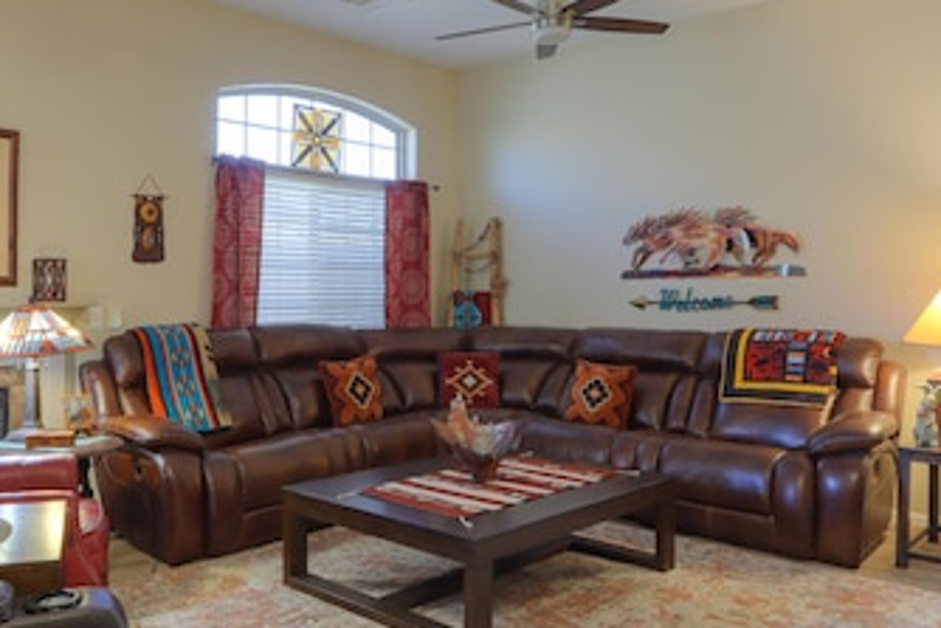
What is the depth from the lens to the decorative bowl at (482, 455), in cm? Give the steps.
Edges: (438, 438), (517, 438)
Physical size across the line of sight ≈ 33.2 cm
Size in pixels = 517 − 438 = 79 px
Focal length ≈ 830 px
Distance from the camera = focal length × physical size / size in pixels = 830 × 33.2 / 79 = 348.8 cm
